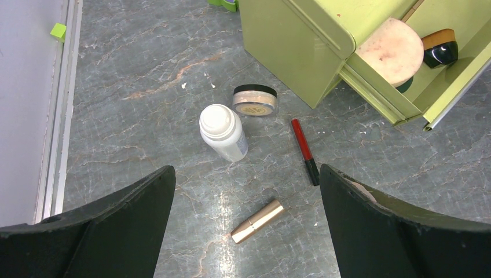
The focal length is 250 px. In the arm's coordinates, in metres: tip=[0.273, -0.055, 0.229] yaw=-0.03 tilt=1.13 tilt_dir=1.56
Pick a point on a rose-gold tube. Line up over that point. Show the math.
Rose-gold tube: at (271, 211)
Going straight down, the gripper lands at: (256, 190)
Error right in the picture ~ 0.021 m
Error up in the picture ~ -0.029 m
Picture right, in the arm's axes = (cos(yaw), sin(yaw)) = (cos(-0.03), sin(-0.03)) = (1.000, -0.030)
Picture up, in the arm's axes = (-sin(yaw), cos(yaw)) = (0.030, 1.000)
Move = error right * picture right + error up * picture up = 0.021 * (1.000, -0.030) + (-0.029) * (0.030, 1.000) = (0.020, -0.030) m
Target = tip + move = (0.273, -0.055) + (0.020, -0.030) = (0.293, -0.085) m
Length of the move = sqrt(0.020**2 + (-0.030)**2) = 0.036 m
Already lined up (within 0.02 m)? 0.036 >= 0.02, so no
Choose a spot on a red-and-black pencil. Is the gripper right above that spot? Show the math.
Red-and-black pencil: at (312, 171)
Going straight down, the gripper lands at: (256, 190)
Error right in the picture ~ 0.080 m
Error up in the picture ~ 0.024 m
Picture right, in the arm's axes = (cos(yaw), sin(yaw)) = (cos(-0.03), sin(-0.03)) = (1.000, -0.030)
Picture up, in the arm's axes = (-sin(yaw), cos(yaw)) = (0.030, 1.000)
Move = error right * picture right + error up * picture up = 0.080 * (1.000, -0.030) + 0.024 * (0.030, 1.000) = (0.081, 0.022) m
Target = tip + move = (0.273, -0.055) + (0.081, 0.022) = (0.354, -0.033) m
Length of the move = sqrt(0.081**2 + 0.022**2) = 0.084 m
Lined up (within 0.02 m)? 0.084 >= 0.02, so no
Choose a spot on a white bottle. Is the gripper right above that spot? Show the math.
White bottle: at (220, 124)
Going straight down, the gripper lands at: (256, 190)
Error right in the picture ~ -0.028 m
Error up in the picture ~ 0.050 m
Picture right, in the arm's axes = (cos(yaw), sin(yaw)) = (cos(-0.03), sin(-0.03)) = (1.000, -0.030)
Picture up, in the arm's axes = (-sin(yaw), cos(yaw)) = (0.030, 1.000)
Move = error right * picture right + error up * picture up = -0.028 * (1.000, -0.030) + 0.050 * (0.030, 1.000) = (-0.026, 0.051) m
Target = tip + move = (0.273, -0.055) + (-0.026, 0.051) = (0.247, -0.004) m
Length of the move = sqrt((-0.026)**2 + 0.051**2) = 0.057 m
Lined up (within 0.02 m)? 0.057 >= 0.02, so no
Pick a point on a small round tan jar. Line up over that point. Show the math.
Small round tan jar: at (255, 102)
Going straight down, the gripper lands at: (256, 190)
Error right in the picture ~ 0.002 m
Error up in the picture ~ 0.107 m
Picture right, in the arm's axes = (cos(yaw), sin(yaw)) = (cos(-0.03), sin(-0.03)) = (1.000, -0.030)
Picture up, in the arm's axes = (-sin(yaw), cos(yaw)) = (0.030, 1.000)
Move = error right * picture right + error up * picture up = 0.002 * (1.000, -0.030) + 0.107 * (0.030, 1.000) = (0.005, 0.107) m
Target = tip + move = (0.273, -0.055) + (0.005, 0.107) = (0.278, 0.052) m
Length of the move = sqrt(0.005**2 + 0.107**2) = 0.107 m
Already lined up (within 0.02 m)? 0.107 >= 0.02, so no
